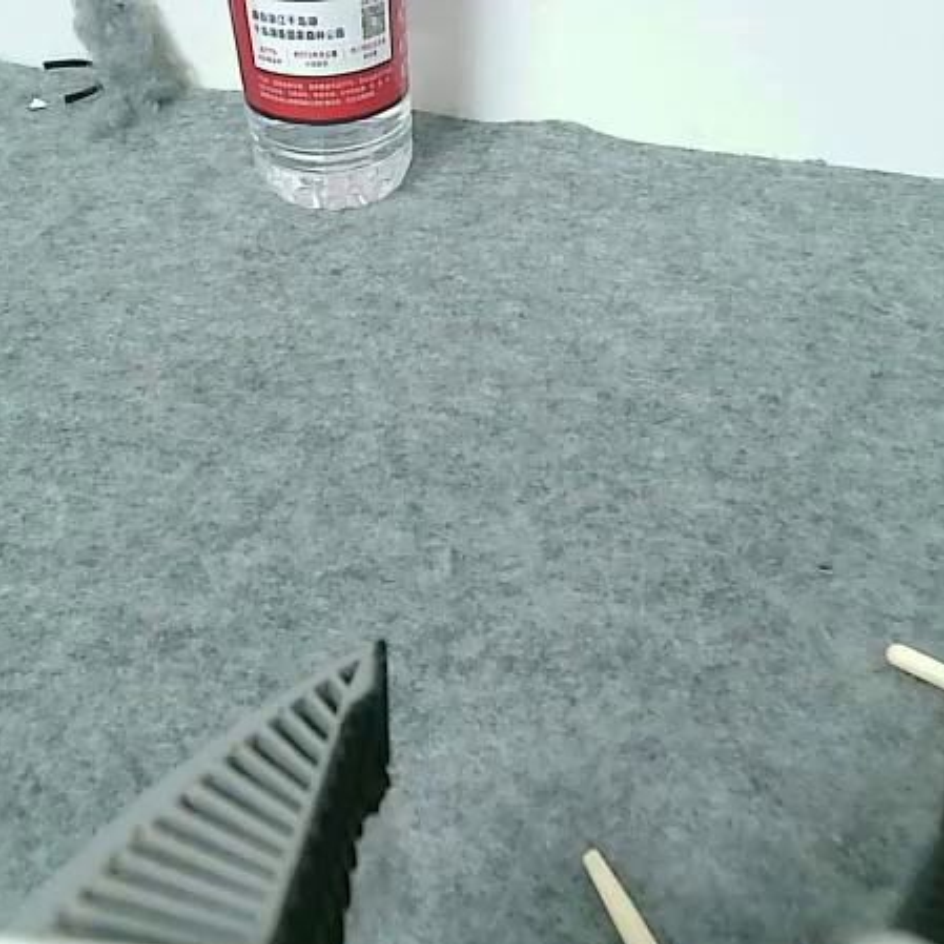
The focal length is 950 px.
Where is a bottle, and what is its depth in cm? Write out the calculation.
Position in the image: (326, 95)
Opposite edges: (247, 107), (411, 96)
Span in pixels = sqrt((411 - 247)^2 + (107 - 96)^2) = 164 px
True span ≈ 5.9 cm
Depth = focal length * true span / span in pixels = 950 * 5.9 / 164 = 34.2 cm
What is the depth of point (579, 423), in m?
0.282
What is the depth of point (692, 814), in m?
0.200
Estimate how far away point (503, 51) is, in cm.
38.7
